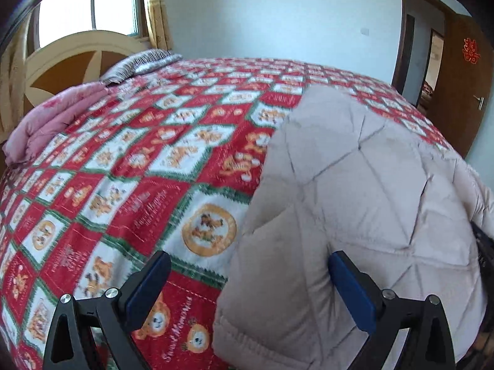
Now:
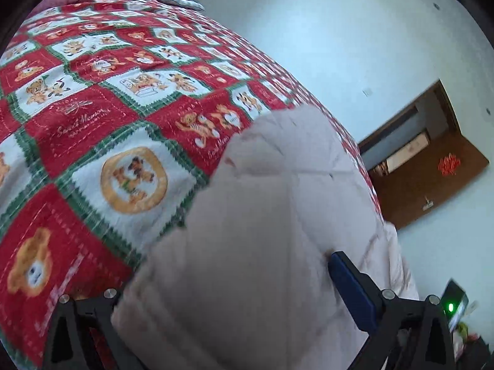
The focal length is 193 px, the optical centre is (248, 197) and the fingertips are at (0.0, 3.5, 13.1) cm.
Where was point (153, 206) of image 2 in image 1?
[231, 242]
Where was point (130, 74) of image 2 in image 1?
[163, 154]
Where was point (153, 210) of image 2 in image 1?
[232, 244]
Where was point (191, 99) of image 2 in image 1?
[222, 146]
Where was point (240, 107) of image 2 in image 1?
[266, 126]
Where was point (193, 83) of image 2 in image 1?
[217, 131]
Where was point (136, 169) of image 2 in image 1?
[207, 222]
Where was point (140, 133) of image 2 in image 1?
[197, 195]
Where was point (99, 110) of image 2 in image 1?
[157, 195]
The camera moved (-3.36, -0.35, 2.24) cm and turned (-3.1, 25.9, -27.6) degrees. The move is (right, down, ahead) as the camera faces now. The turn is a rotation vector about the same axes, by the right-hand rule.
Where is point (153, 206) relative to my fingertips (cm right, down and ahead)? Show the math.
In image 1: (231, 242)
Lens distortion: too large to triangulate
Estimated depth ≈ 11.5 cm
Right of the camera ≈ -6.2 cm
Down from the camera ≈ 0.6 cm
Offset = (right, down, depth) - fingertips = (-6.2, 0.6, 11.5) - (0.0, 3.5, 13.1) = (-6.2, -2.9, -1.6) cm
Between the fingers? no
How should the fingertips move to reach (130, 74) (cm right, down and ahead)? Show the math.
In image 1: (163, 154)
Lens distortion: too large to triangulate
Estimated depth ≈ 16.3 cm
Right of the camera ≈ -14.2 cm
Down from the camera ≈ -14.9 cm
Offset = (right, down, depth) - fingertips = (-14.2, -14.9, 16.3) - (0.0, 3.5, 13.1) = (-14.2, -18.4, 3.2) cm
Between the fingers? no
